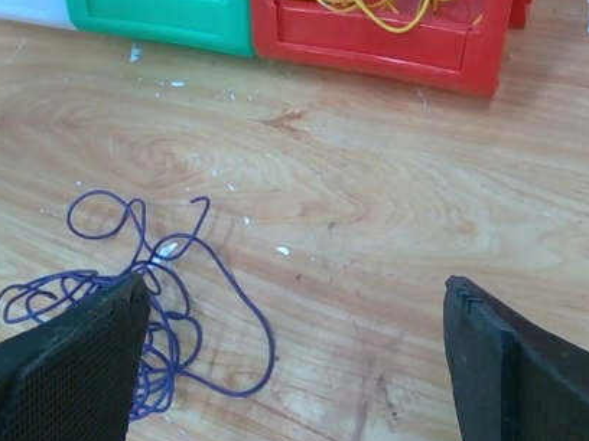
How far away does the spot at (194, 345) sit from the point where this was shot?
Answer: 29.4 centimeters
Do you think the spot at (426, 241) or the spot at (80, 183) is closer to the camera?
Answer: the spot at (426, 241)
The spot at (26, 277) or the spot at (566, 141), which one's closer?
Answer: the spot at (566, 141)
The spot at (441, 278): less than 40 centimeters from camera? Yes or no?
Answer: yes
